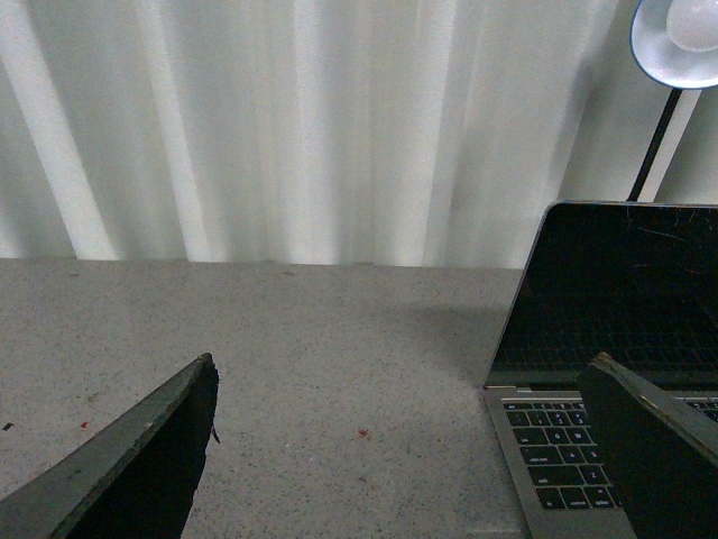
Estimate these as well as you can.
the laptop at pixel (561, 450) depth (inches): 15
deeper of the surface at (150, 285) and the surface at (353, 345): surface at (150, 285)
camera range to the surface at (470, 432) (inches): 16
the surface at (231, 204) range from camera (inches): 24
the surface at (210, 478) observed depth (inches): 14
